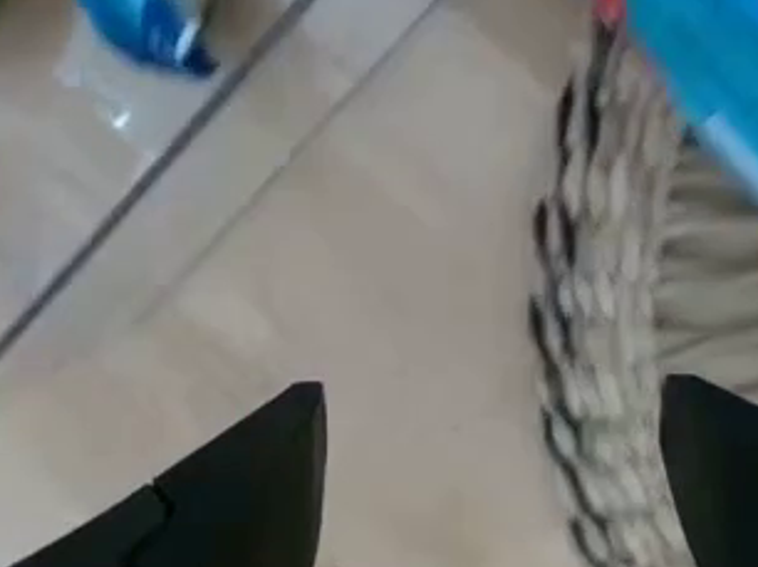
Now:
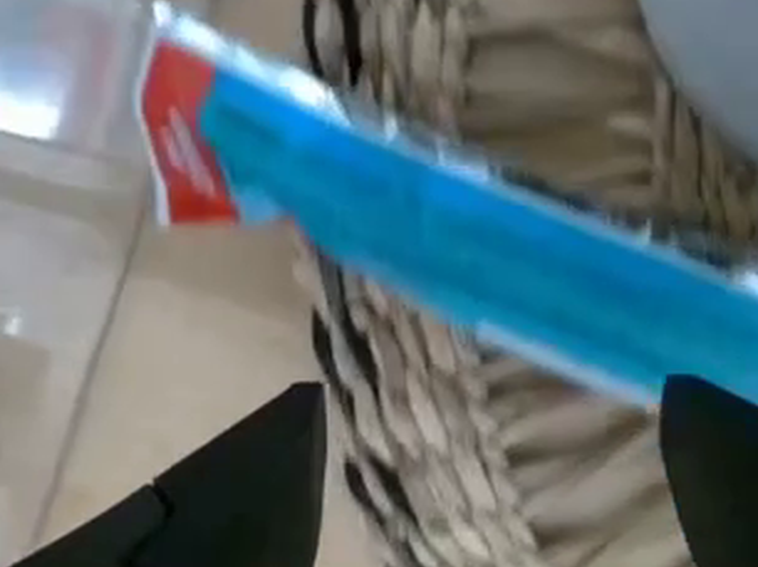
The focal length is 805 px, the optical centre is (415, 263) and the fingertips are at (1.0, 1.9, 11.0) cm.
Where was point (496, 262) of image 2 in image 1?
[749, 70]
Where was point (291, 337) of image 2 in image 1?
[540, 95]
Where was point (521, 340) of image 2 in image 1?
[738, 140]
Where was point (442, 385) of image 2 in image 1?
[640, 172]
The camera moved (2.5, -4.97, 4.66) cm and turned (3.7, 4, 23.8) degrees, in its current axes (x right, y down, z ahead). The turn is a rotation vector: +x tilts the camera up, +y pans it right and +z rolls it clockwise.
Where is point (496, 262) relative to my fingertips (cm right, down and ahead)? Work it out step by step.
In image 1: (749, 70)
Lens distortion: small
Corrected for the turn = (749, 70) rotated by (-3.7, -4, -23.8) degrees = (591, 25)
Disparity in y = 25 - 262 = -237 px
Pixels from centre = 25 - 263 = -238 px
Depth = (focal length · move down - pixels from centre · move ahead) / disparity = (805 · (-4.97) - (-238) · 4.66) / (-237) = (-4000.85 - (-1109.08)) / (-237) = -2891.77 / (-237) = 12.2 cm
Right of the camera = (x - centre x) · depth / focal length = (496 - 415) · 12.2 / 805 = 1.2 cm
Down from the camera = (y - centre y) · depth / focal length = (262 - 263) · 12.2 / 805 = 0.0 cm
From the fingertips = (right, down, depth) - fingertips = (1.2, 0.0, 12.2) - (1.0, 1.9, 11.0) = (0.2, -1.9, 1.2) cm
Is that point where the fingertips would close? no
